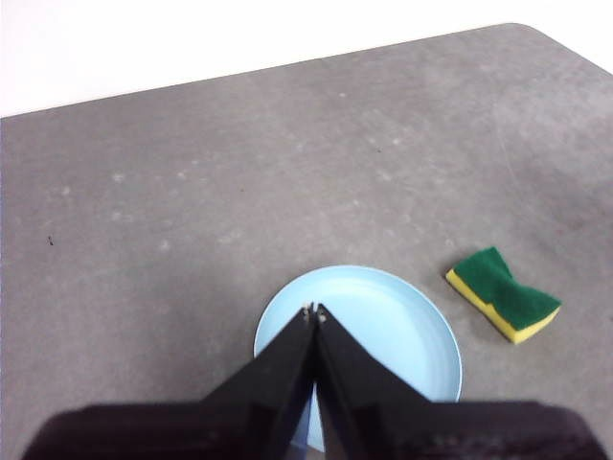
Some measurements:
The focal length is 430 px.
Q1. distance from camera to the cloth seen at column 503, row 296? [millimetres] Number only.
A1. 477

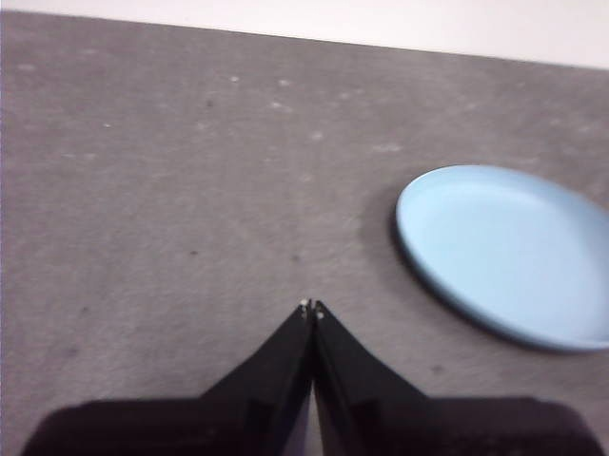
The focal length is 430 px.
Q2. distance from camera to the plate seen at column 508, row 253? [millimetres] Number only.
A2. 358

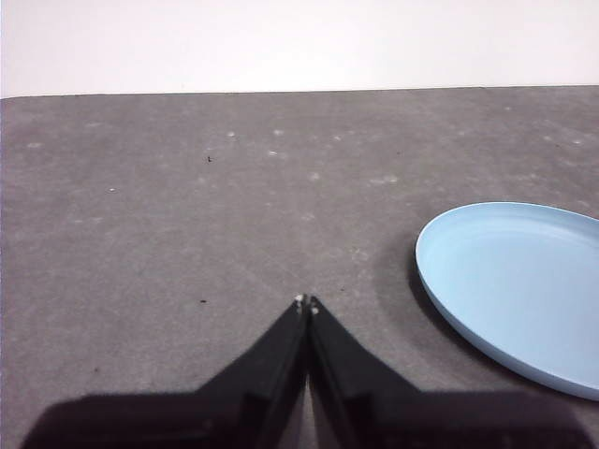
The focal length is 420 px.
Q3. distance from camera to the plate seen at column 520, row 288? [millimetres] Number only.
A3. 320

